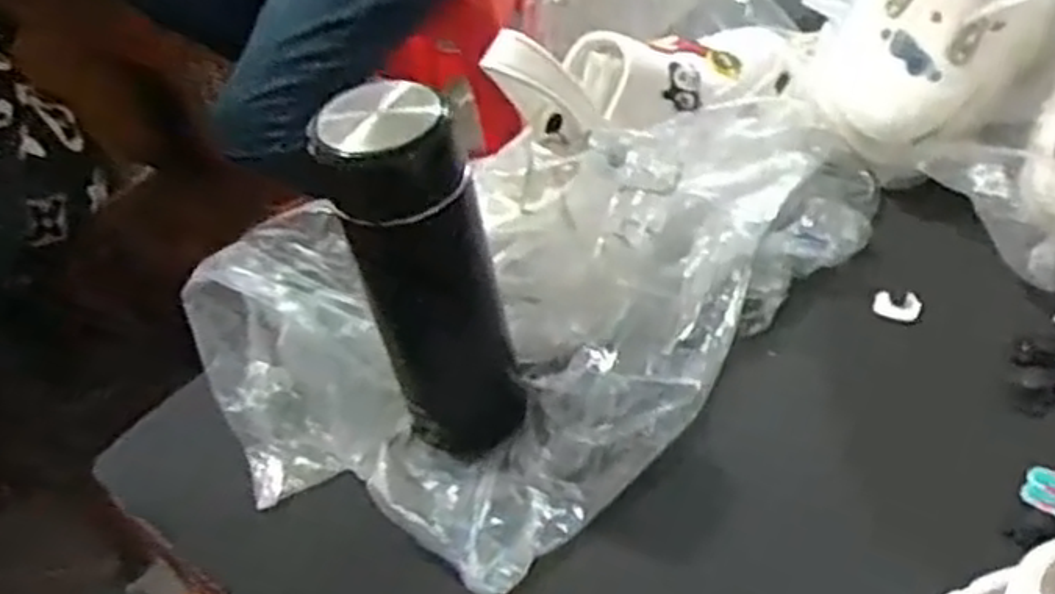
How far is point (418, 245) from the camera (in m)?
0.454
